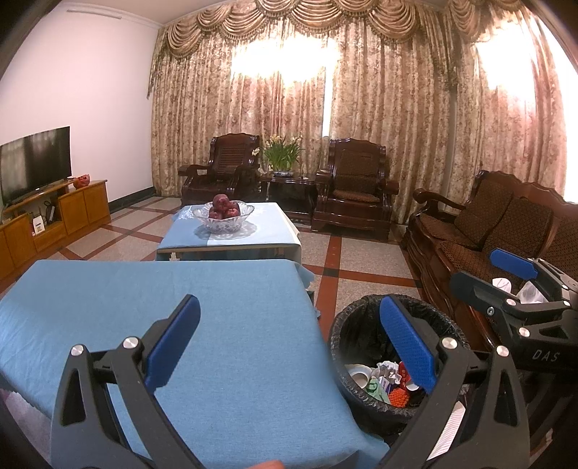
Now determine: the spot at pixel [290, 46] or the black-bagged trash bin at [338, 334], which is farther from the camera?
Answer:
spot at pixel [290, 46]
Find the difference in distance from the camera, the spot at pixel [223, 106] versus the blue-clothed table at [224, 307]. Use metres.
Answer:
2.25
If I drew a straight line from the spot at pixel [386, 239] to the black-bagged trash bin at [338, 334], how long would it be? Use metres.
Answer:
1.94
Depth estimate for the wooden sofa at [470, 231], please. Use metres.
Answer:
1.40
